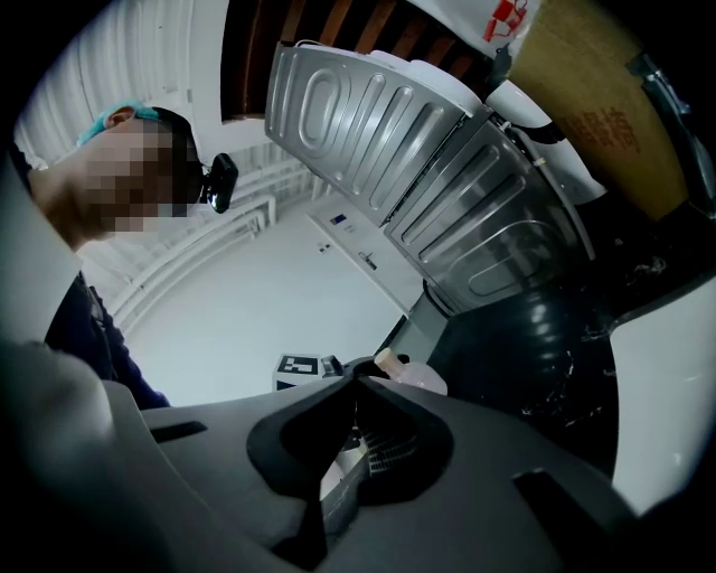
**Pixel (274, 204) and pixel (332, 234): which one is nearer to the camera? Answer in a sentence.**
Of pixel (274, 204) and pixel (332, 234), nearest the camera position is pixel (274, 204).

**Is it the case that pixel (426, 240) is closer to the camera than pixel (348, 347)?**
Yes.

**Where along the depth axis is pixel (366, 272), counting from the camera? Give it in feet. Answer in a sentence.**
The camera sees pixel (366, 272) at a depth of 7.7 ft.

**Is the distance from the camera to pixel (446, 246) smaller than the distance from the camera to pixel (488, 199)?**
No.

